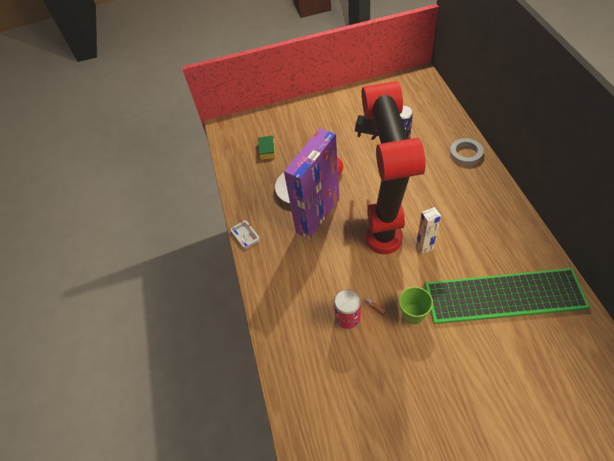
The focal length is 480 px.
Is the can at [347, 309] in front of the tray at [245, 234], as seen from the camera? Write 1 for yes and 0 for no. 1
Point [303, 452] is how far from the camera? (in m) 1.21
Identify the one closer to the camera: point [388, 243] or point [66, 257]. point [388, 243]
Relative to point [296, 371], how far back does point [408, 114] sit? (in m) 0.36
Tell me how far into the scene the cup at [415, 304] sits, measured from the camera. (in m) 1.40
